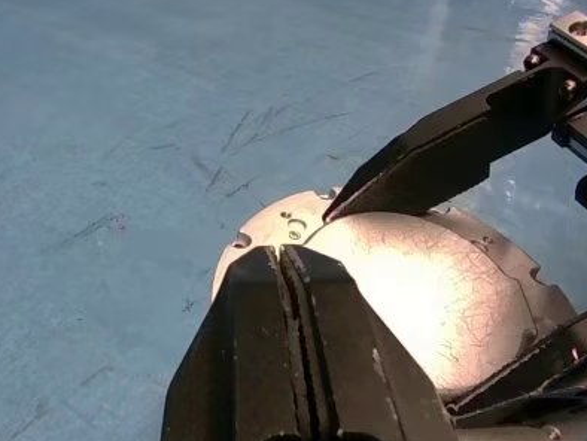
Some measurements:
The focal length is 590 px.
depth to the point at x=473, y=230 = 6.9 in
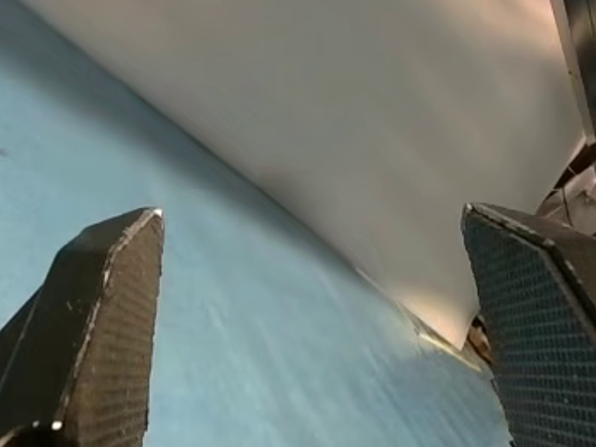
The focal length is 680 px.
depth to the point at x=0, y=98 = 14.3 in
